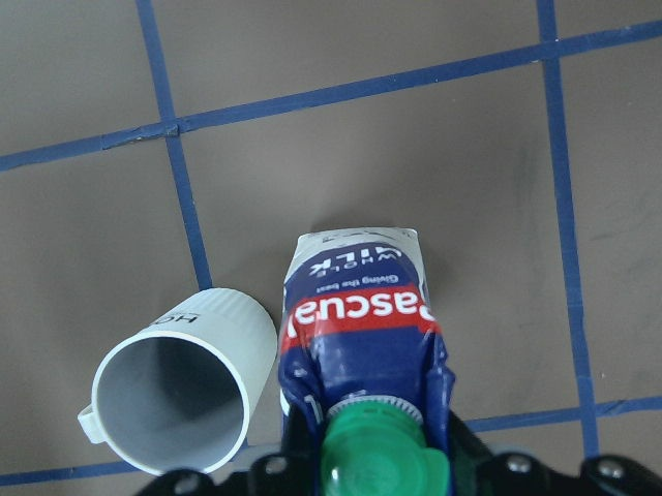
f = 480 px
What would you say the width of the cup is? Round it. Approximately 8 cm
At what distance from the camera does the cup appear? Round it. Approximately 33 cm
